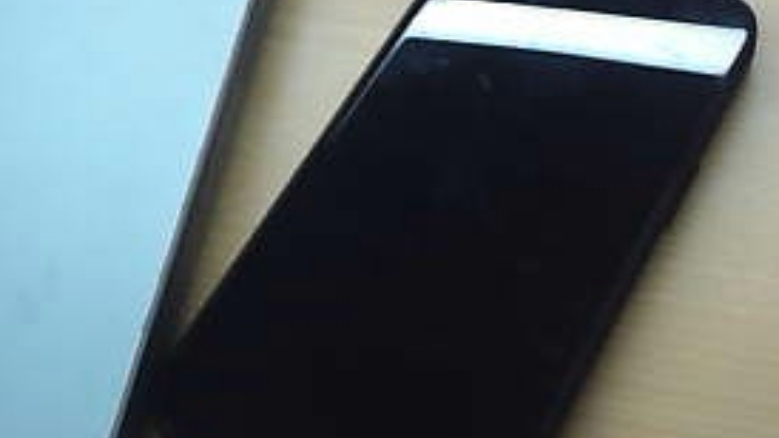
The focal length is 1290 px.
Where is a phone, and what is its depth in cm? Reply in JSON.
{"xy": [376, 376], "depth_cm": 27.3}
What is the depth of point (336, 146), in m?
0.313
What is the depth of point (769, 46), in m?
0.322
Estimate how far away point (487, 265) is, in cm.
28.5
